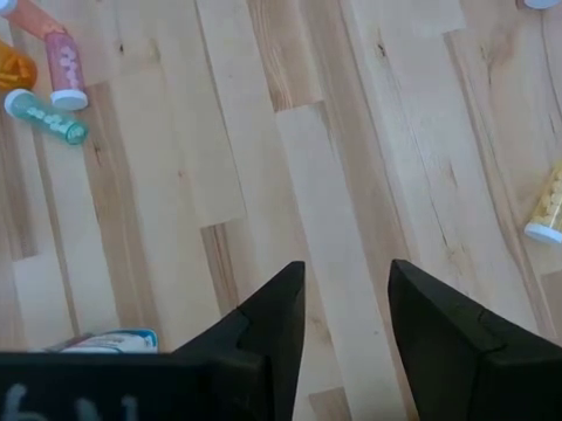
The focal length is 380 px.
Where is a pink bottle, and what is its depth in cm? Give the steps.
Pixel: (69, 98)
Edges: (56, 33), (71, 110)
Span in pixels = sqrt((71 - 56)**2 + (110 - 33)**2) = 78 px
True span ~ 7.1 cm
Distance = focal length * true span / span in pixels = 380 * 7.1 / 78 = 34.6 cm
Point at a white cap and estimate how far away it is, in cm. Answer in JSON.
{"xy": [537, 232], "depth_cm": 28.6}
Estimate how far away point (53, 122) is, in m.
0.328
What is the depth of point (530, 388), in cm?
4.5
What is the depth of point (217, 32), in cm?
33.4
